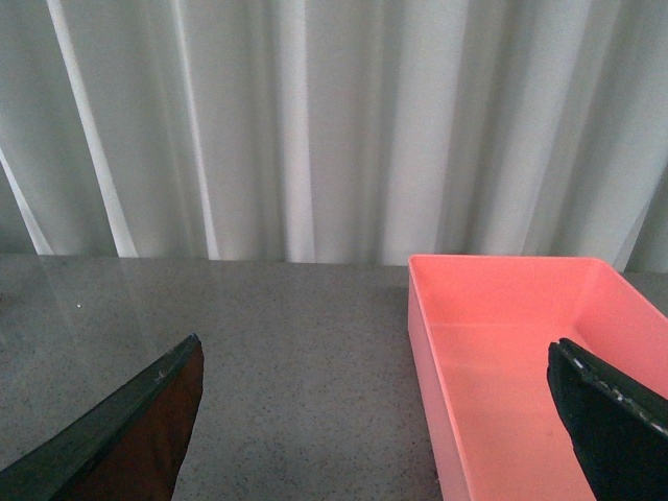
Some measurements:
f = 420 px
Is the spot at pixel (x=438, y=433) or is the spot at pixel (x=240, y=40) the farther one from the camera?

Farther: the spot at pixel (x=240, y=40)

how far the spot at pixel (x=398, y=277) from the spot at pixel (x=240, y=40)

Roughly 42.5 cm.

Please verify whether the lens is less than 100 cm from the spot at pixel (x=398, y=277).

Yes

